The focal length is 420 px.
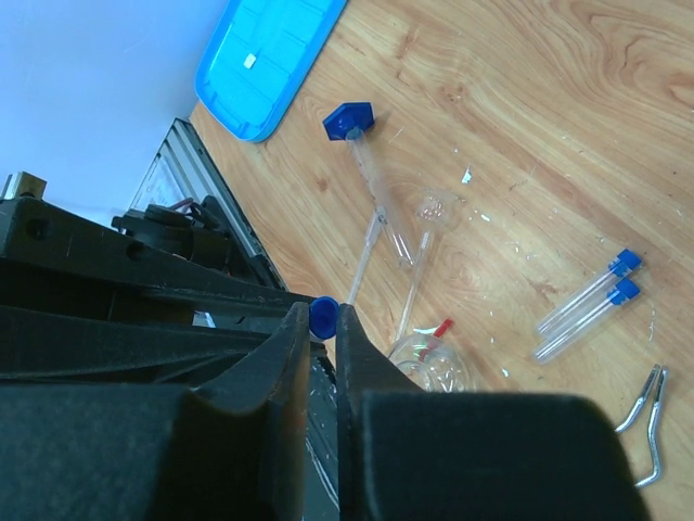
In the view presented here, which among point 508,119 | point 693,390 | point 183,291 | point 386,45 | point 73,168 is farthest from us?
point 73,168

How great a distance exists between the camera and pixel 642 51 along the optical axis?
0.295 meters

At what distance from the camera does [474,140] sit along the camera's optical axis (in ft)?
1.213

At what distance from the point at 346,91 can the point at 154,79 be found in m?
0.381

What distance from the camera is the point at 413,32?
429 millimetres

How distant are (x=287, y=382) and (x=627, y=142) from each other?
31.7 cm

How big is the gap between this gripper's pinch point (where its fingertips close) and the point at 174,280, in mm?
63

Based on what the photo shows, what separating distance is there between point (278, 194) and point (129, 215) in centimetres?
17.1

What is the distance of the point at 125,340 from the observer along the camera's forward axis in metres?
0.152

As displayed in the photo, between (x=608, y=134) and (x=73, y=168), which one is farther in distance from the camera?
(x=73, y=168)

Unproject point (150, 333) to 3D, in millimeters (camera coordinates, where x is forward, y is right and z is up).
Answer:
(157, -72, -28)

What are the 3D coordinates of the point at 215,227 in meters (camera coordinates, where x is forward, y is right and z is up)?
(0.585, -0.178, 0.042)

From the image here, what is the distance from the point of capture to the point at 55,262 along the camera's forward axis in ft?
0.482

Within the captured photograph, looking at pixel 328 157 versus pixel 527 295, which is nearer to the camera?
pixel 527 295

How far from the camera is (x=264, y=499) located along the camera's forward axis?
6.1cm

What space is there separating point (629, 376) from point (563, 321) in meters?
0.052

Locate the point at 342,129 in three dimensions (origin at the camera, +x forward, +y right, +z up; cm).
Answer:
(42.7, -0.2, 13.0)

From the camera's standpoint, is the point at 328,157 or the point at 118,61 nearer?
the point at 328,157

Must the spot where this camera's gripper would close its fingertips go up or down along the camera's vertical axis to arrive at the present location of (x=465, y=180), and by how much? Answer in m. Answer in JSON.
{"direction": "up", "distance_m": 0.087}

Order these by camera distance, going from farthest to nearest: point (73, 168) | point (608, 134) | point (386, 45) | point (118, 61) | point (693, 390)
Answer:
1. point (73, 168)
2. point (118, 61)
3. point (386, 45)
4. point (608, 134)
5. point (693, 390)

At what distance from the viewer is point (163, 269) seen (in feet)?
0.541

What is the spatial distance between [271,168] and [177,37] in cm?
30.1

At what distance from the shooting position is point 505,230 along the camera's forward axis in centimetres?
34.1

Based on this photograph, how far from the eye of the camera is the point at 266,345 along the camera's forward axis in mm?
103

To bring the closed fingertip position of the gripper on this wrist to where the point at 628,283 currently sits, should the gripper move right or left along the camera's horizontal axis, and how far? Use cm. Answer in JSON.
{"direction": "right", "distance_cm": 19.3}

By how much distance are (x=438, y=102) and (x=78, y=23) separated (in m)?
0.522

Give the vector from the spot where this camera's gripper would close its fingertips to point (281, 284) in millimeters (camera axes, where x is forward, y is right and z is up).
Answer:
(362, -69, -13)
